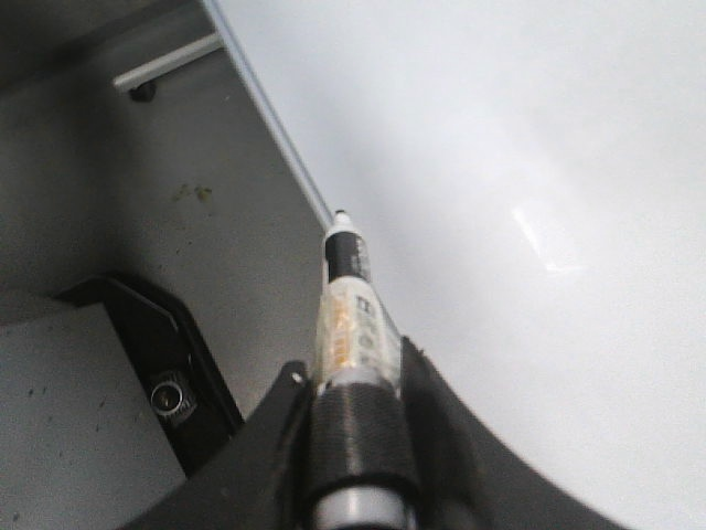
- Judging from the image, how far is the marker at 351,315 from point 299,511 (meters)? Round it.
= 0.05
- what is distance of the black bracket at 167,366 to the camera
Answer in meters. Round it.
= 0.90
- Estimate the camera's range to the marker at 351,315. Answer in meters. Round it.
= 0.11
